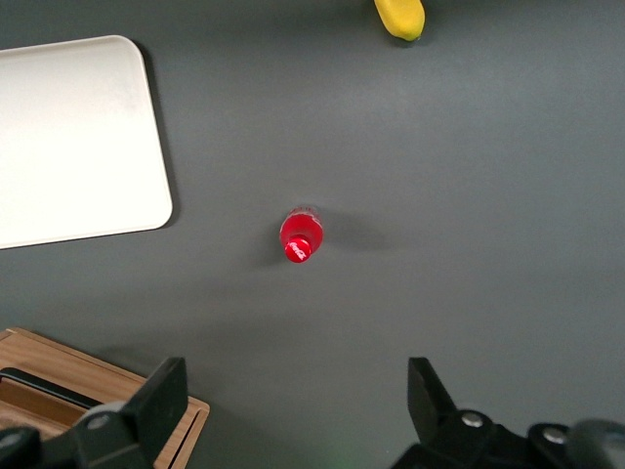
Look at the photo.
Query: Which is more close to camera, the spot at pixel (20, 414) or the cabinet located at (59, 376)?
Result: spot at pixel (20, 414)
Query: Depth of the spot at pixel (596, 169) from the viewer? (Unit: cm) Just the number.
Result: 56.4
Query: Give the depth of the spot at pixel (216, 44) relative to the camera. (Unit: cm) Just the number.
Result: 52.6
Query: What is the distance between the camera and the spot at pixel (258, 123)? (Unit: cm) Just the number.
Result: 54.6
Query: Distance, the spot at pixel (421, 47) to the cabinet located at (59, 376)? (Unit: cm) Just the number.
Result: 70.6
